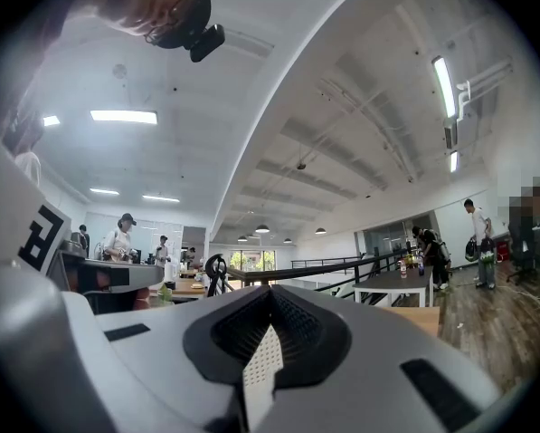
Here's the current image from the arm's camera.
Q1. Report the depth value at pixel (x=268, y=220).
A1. It's roughly 732.2 centimetres from the lens.

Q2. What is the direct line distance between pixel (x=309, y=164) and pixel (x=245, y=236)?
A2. About 449.9 centimetres.

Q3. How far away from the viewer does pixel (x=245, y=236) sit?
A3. Pixel (x=245, y=236) sits about 667.2 centimetres away.

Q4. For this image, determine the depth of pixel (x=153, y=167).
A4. That's 341.5 centimetres.

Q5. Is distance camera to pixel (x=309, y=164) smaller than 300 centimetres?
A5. no

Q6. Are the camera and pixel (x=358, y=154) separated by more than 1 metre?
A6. yes

